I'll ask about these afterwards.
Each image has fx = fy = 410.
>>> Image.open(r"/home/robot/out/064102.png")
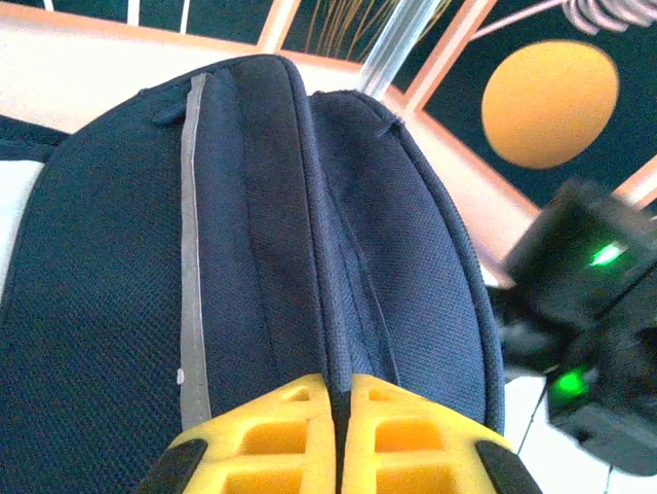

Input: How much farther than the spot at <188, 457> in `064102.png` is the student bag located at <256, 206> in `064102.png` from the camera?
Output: The student bag located at <256, 206> in `064102.png` sits 7.3 cm further back.
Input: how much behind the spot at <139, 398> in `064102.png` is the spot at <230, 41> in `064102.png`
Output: Estimated 35.7 cm.
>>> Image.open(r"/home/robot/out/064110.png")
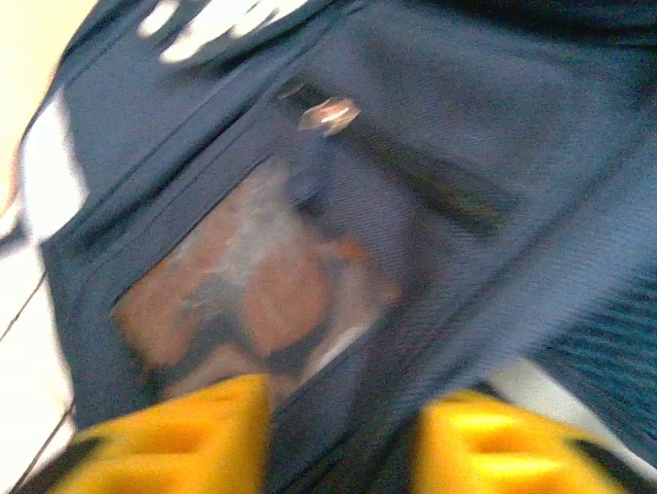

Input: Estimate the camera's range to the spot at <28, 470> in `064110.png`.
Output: About 25.3 cm.
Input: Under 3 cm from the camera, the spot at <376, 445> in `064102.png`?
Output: No
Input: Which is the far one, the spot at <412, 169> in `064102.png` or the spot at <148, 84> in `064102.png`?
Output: The spot at <148, 84> in `064102.png`, by depth.
